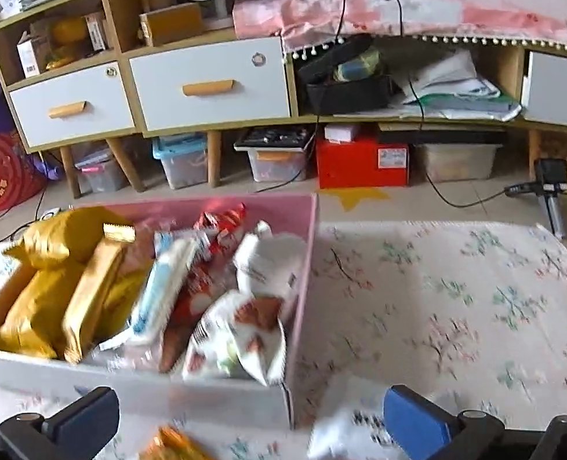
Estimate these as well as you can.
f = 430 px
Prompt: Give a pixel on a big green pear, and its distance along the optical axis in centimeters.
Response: can't see any big green pear

Prompt: is there a white packet here
Reply YES or NO.
Response: YES

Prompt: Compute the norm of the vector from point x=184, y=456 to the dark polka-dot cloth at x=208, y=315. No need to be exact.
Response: not in view

Prompt: I need to know: is the gold bar at x=91, y=297 nearer the camera than point x=280, y=120 is? Reply YES or NO.
Response: YES

